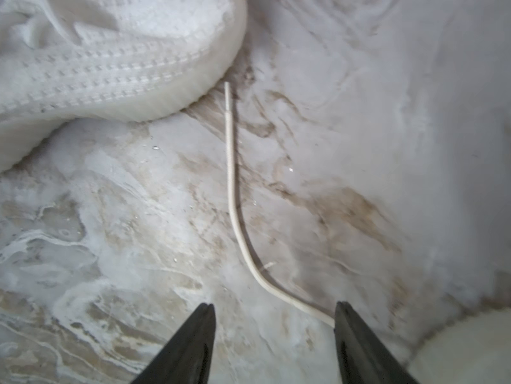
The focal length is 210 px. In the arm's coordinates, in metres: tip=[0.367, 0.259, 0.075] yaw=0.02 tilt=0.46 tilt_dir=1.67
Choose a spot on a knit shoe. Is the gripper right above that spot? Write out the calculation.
Knit shoe: at (123, 60)
Where the gripper would land: (279, 267)
Offset right in the picture ≈ -0.083 m
Offset up in the picture ≈ 0.114 m
Picture right, in the arm's axes = (cos(yaw), sin(yaw)) = (cos(0.02), sin(0.02)) = (1.000, 0.020)
Picture up, in the arm's axes = (-sin(yaw), cos(yaw)) = (-0.020, 1.000)
Move = offset right × picture right + offset up × picture up = -0.083 × (1.000, 0.020) + 0.114 × (-0.020, 1.000) = (-0.085, 0.112) m
New position = tip + move = (0.367, 0.259) + (-0.085, 0.112) = (0.282, 0.371) m
Distance to move = √((-0.085)² + 0.112²) = 0.141 m
Lined up (within 0.02 m)? 0.141 ≥ 0.02, so no
